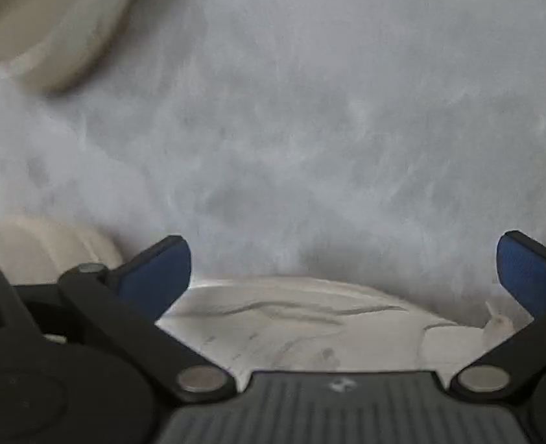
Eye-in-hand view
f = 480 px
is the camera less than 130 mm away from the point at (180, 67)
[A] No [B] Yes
A
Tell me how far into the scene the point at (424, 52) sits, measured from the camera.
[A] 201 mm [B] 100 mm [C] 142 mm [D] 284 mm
A
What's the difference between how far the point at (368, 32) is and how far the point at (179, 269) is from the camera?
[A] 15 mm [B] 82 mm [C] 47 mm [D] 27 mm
B
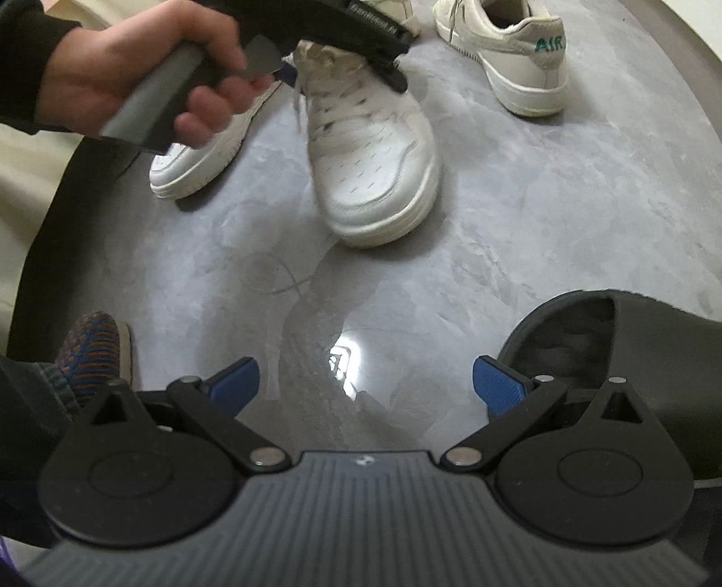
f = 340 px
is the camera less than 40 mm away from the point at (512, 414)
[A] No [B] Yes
A
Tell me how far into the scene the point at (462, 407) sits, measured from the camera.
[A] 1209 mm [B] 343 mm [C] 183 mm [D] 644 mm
C
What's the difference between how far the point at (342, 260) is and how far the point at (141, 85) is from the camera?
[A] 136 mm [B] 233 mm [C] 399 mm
A
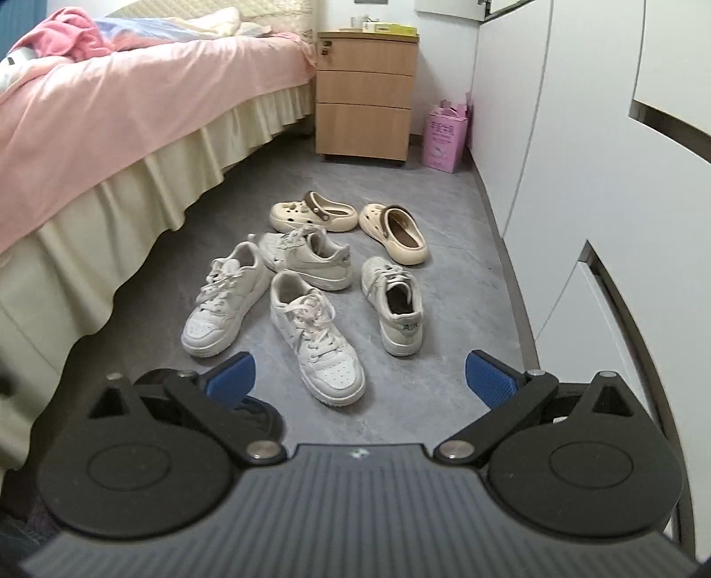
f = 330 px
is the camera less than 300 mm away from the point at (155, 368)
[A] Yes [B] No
B
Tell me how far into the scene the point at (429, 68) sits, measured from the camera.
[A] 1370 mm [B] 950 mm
A
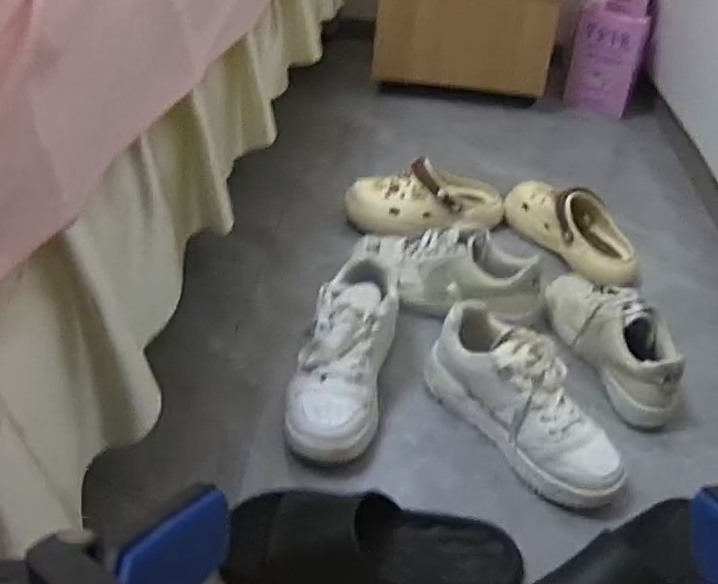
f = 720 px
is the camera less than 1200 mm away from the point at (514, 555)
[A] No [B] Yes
B
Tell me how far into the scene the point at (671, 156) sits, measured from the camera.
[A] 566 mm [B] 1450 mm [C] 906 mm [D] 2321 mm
B
